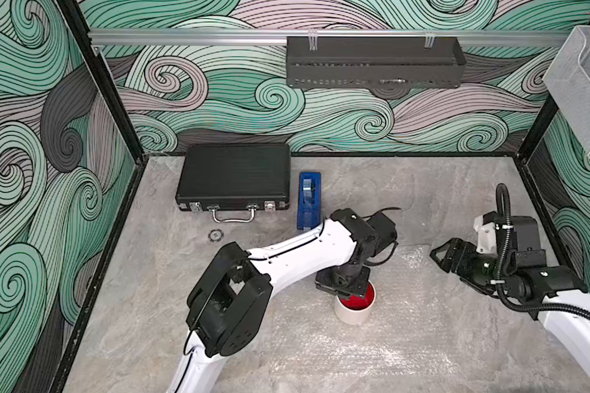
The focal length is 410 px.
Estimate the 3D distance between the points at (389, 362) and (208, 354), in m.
0.451
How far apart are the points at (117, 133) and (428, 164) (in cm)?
91.5
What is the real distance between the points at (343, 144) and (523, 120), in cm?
53.2
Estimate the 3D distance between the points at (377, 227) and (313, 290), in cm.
29.2
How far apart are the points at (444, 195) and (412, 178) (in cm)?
10.4
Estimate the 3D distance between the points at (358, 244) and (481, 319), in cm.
45.0
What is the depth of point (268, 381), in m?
0.821
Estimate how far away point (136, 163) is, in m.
1.272
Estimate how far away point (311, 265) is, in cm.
59.4
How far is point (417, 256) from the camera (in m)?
0.991
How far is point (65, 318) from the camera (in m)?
0.920
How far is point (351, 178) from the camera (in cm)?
118.7
